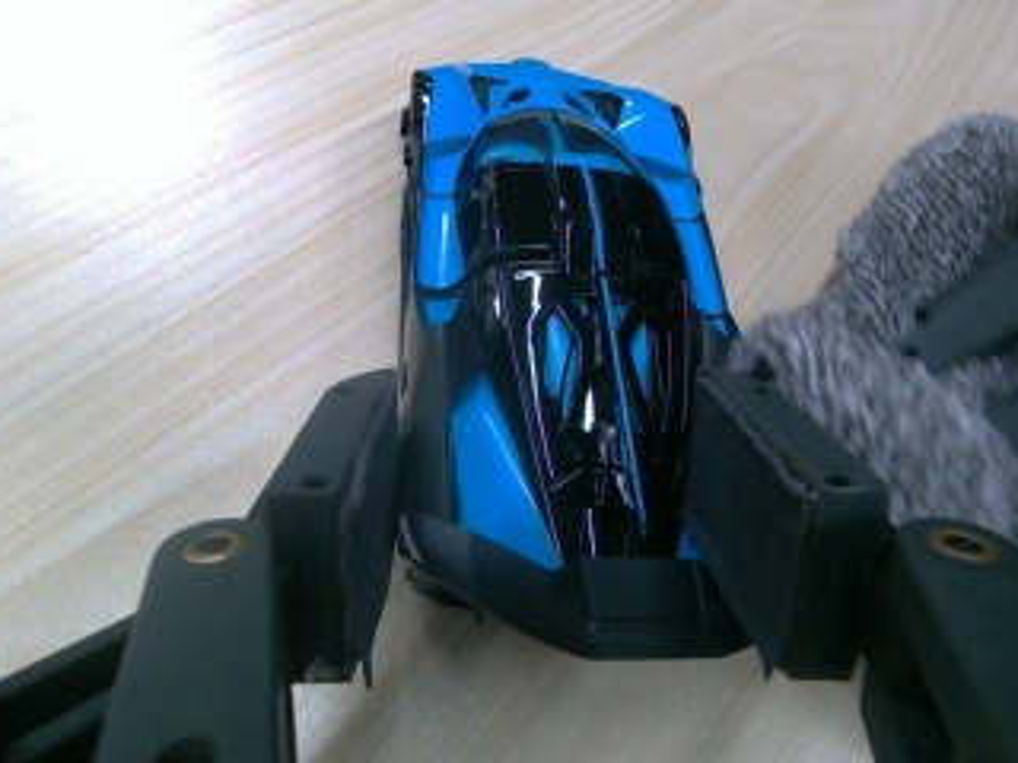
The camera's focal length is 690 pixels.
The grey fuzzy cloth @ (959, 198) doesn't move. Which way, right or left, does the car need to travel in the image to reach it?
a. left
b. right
b
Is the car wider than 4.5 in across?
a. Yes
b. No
b
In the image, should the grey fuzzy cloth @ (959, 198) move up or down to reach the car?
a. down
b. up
a
